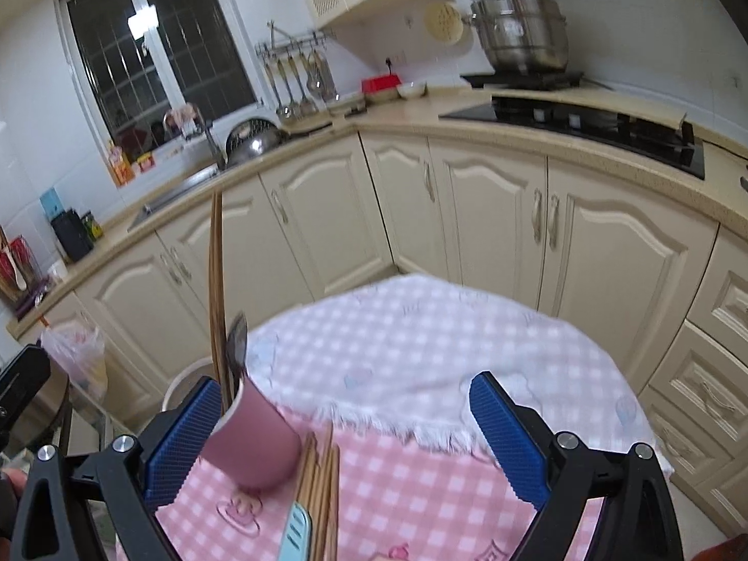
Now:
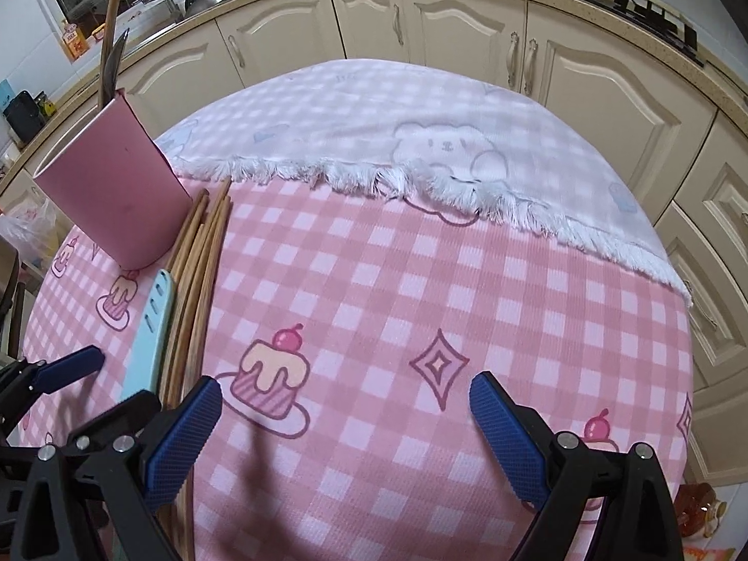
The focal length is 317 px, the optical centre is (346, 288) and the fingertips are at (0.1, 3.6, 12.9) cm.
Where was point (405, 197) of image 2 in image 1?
[471, 452]
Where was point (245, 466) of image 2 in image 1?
out of view
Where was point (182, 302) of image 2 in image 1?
[315, 527]
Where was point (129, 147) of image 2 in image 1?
[260, 421]
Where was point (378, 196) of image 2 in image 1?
[452, 452]
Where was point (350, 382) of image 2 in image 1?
out of view
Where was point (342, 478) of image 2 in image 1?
out of view
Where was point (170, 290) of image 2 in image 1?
[308, 522]
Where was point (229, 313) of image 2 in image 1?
[353, 535]
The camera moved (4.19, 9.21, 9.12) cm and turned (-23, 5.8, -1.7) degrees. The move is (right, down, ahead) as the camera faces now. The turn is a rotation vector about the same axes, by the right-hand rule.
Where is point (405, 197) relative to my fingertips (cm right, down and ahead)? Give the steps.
Match in image 1: (471, 452)
Lens distortion: too large to triangulate
Depth by eye ≈ 17.8 cm
Right of the camera ≈ 3.5 cm
Down from the camera ≈ -5.3 cm
From the fingertips = (right, down, depth) - fingertips = (3.5, -5.3, 17.8) - (0.1, 3.6, 12.9) = (3.4, -8.9, 4.9) cm
Would closing now pinch that exact spot? no
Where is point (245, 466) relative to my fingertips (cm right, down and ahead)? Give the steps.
Match in image 1: out of view, so can't triangulate
Depth by eye ≈ 12.2 cm
Right of the camera ≈ -4.6 cm
Down from the camera ≈ 8.1 cm
From the fingertips = (right, down, depth) - fingertips = (-4.6, 8.1, 12.2) - (0.1, 3.6, 12.9) = (-4.7, 4.5, -0.7) cm
Would closing now pinch that exact spot? no
